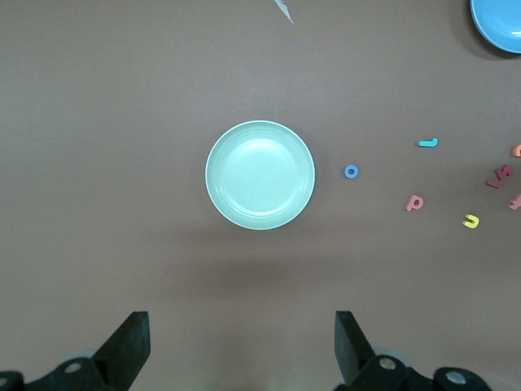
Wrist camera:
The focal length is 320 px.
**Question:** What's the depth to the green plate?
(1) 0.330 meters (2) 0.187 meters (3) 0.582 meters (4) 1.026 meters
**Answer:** 3

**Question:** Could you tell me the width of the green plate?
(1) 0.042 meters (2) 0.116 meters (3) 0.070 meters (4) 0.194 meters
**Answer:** 4

